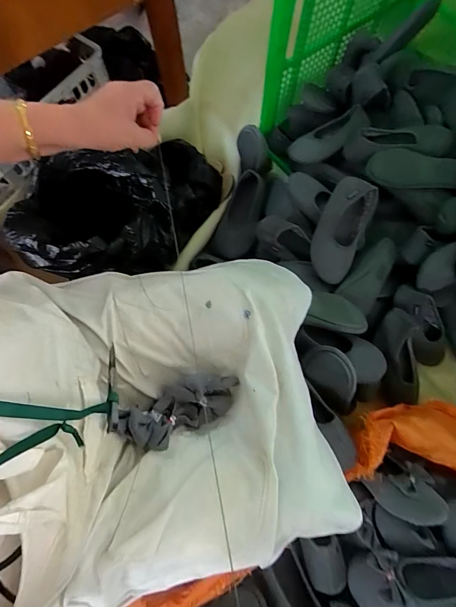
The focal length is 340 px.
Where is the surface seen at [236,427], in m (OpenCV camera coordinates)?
(0.011, 0.156, 0.431)

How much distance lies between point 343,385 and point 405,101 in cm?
77.2

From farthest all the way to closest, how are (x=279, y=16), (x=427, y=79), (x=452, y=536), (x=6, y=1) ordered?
(x=427, y=79)
(x=279, y=16)
(x=452, y=536)
(x=6, y=1)

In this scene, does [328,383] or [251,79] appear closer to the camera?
[328,383]

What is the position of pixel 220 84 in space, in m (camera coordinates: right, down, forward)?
(-0.025, -0.714, 1.071)

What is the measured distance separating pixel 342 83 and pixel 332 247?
19.55 inches

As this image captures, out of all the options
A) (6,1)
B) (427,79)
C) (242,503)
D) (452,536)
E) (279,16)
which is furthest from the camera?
(427,79)

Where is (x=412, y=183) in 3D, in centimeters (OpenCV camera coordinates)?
(43.4, -28.3, 77.2)

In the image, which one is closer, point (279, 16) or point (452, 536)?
point (452, 536)

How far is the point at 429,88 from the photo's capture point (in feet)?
3.015

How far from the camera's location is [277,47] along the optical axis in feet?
2.397

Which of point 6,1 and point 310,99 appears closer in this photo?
point 6,1

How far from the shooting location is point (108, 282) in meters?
0.465

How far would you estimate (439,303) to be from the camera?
782mm

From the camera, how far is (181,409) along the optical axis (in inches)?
17.17

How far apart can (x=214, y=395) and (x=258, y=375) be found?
64 mm

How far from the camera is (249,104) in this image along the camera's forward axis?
1103 millimetres

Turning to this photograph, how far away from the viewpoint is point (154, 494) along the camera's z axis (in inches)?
15.14

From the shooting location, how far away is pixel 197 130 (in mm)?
829

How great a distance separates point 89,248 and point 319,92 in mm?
778

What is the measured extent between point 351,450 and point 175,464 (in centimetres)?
35.0

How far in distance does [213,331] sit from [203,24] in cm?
119.9

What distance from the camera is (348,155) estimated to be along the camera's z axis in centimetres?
82.5
